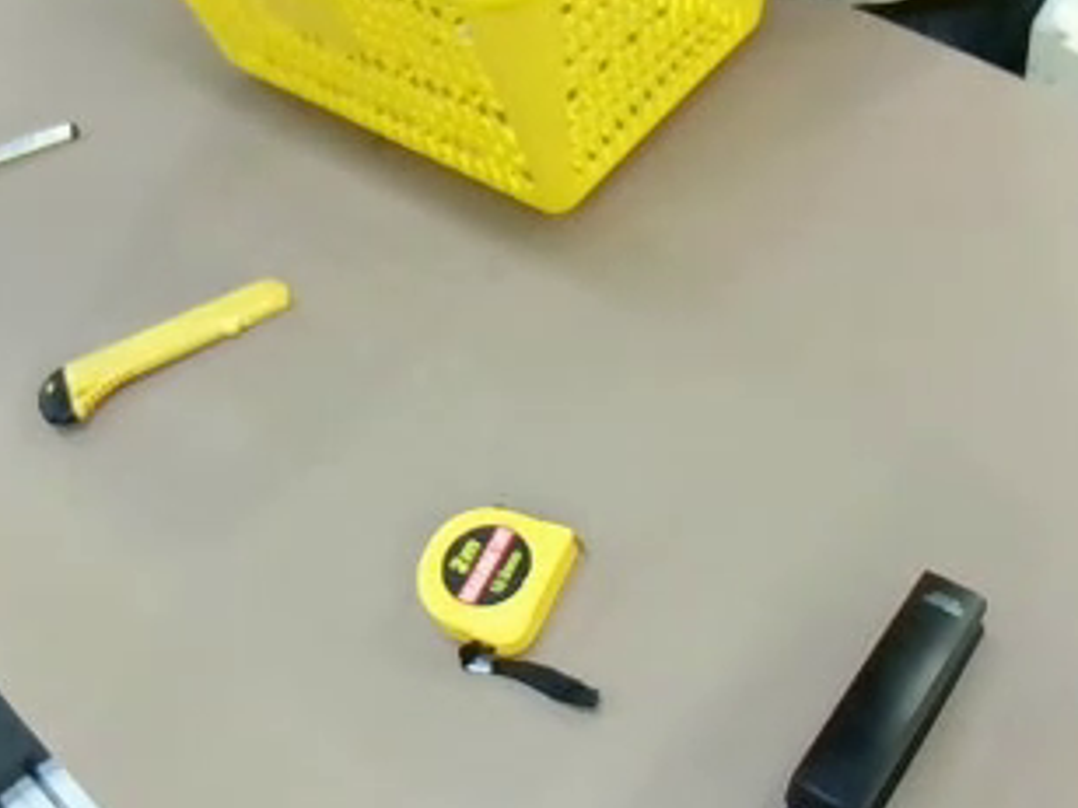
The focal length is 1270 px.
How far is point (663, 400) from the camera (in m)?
0.580
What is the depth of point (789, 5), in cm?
70.3
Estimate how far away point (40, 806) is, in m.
0.693
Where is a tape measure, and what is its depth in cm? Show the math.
Location: (495, 564)
Opposite edges: (491, 507), (511, 677)
Size in the image = sqrt((511 - 491)^2 + (677 - 507)^2) = 171 px
Real size ≈ 7.4 cm
Depth = focal length * real size / size in the image = 1270 * 7.4 / 171 = 55.0 cm
